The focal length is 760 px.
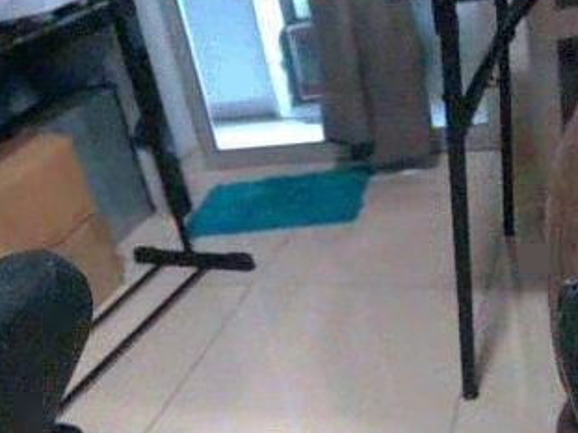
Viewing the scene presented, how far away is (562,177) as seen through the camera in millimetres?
696

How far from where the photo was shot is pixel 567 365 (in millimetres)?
103

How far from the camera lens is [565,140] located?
725 mm

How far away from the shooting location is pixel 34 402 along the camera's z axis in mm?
80

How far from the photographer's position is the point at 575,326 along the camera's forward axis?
0.100 m

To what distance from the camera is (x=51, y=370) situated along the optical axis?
0.284 feet
